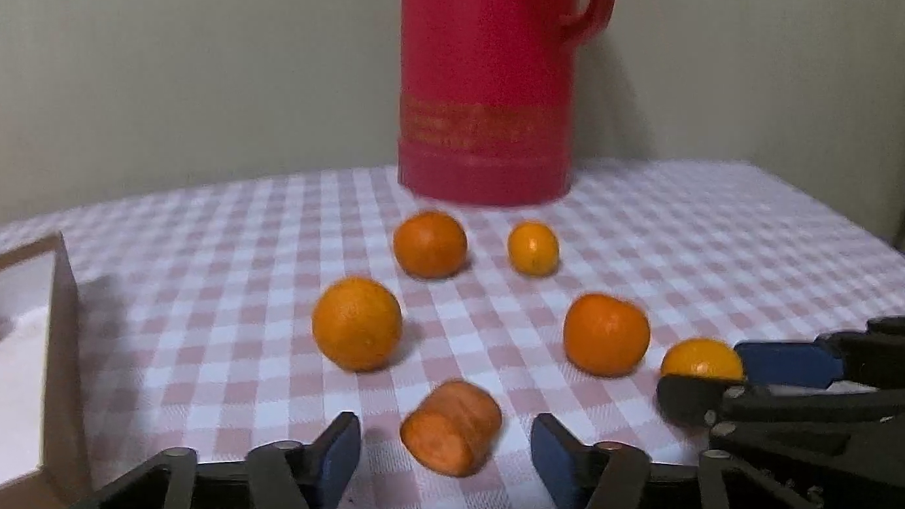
Input: If someone wrongly assumed the tall red thermos and the cut orange carrot chunk were equally far from the camera, would they underestimate or overestimate how big the cut orange carrot chunk is compared with the tall red thermos?
Output: Overestimate.
Input: Sorting objects by depth in ascending order, with depth measured from the camera, which comes last, the tall red thermos or the cut orange carrot chunk?
Output: The tall red thermos.
